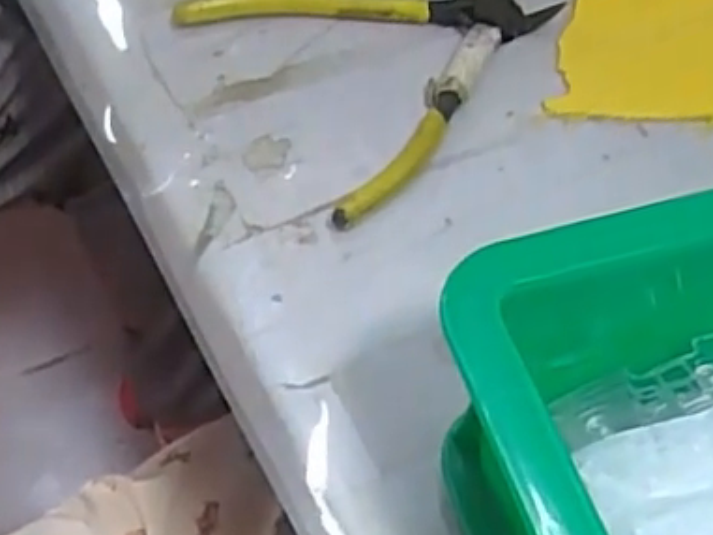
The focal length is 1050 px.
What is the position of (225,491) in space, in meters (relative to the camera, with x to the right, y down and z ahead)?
(-0.064, 0.109, 0.523)

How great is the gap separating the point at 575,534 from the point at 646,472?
0.125ft

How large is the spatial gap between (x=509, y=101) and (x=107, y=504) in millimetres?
279

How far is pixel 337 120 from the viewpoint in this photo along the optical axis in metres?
0.394

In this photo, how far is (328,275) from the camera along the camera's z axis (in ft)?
1.159

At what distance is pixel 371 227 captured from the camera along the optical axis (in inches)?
14.32

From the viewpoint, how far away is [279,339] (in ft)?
1.113

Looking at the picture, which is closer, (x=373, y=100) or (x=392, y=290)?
(x=392, y=290)

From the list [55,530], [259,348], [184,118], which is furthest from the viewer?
[55,530]

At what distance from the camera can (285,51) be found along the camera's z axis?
42.3cm

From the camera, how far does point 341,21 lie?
435 millimetres

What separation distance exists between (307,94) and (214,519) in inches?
8.75

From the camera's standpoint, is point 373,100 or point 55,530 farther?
point 55,530

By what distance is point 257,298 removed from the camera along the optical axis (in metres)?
0.347

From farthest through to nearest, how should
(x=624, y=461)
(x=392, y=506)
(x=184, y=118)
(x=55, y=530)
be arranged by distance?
(x=55, y=530) → (x=184, y=118) → (x=392, y=506) → (x=624, y=461)

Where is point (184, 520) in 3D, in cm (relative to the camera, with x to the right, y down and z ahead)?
(-8.2, 12.0, 51.2)

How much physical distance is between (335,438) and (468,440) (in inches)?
1.67

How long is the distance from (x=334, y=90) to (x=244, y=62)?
0.128 feet

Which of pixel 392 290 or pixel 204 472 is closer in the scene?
pixel 392 290

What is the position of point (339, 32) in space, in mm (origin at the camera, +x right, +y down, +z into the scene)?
(-7, -98, 432)

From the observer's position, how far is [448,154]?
0.385m

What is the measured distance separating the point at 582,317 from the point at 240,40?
0.213 meters

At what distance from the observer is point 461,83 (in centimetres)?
39.9
